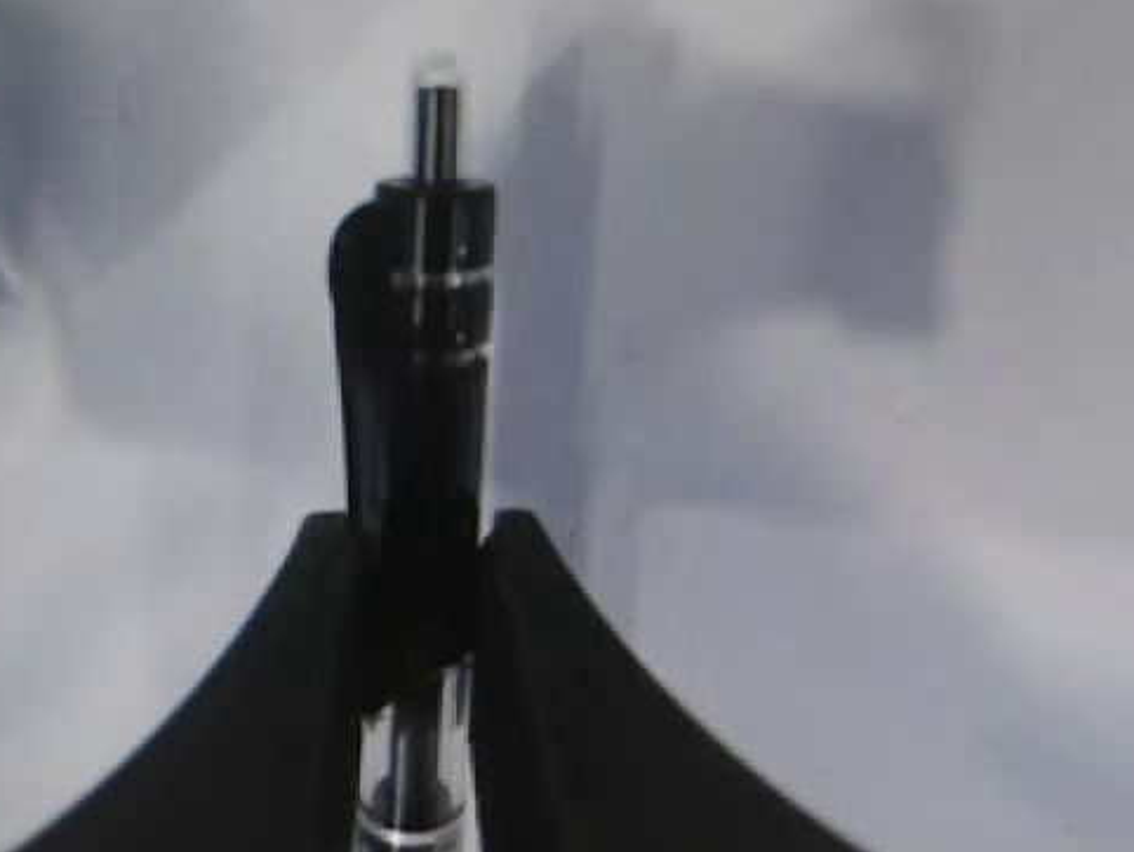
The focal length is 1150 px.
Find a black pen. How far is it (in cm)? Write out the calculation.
Pixel: (424, 361)
Opposite edges: (347, 494), (481, 494)
Span in pixels = 481 - 347 = 134 px
True span: about 1.3 cm
Depth = focal length * true span / span in pixels = 1150 * 1.3 / 134 = 11.2 cm
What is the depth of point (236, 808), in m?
0.069
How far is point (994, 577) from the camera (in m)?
0.142
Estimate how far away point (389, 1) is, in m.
0.135
